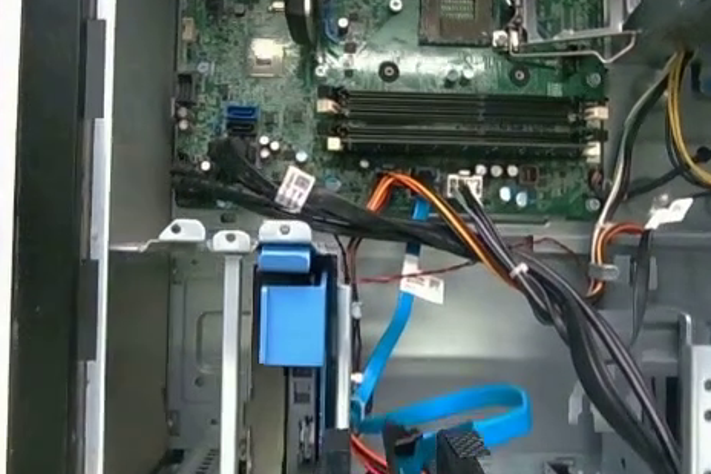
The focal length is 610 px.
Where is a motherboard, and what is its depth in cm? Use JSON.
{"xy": [397, 8], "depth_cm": 34.5}
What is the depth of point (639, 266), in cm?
28.1
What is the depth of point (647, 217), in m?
0.357
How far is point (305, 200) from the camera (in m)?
0.277
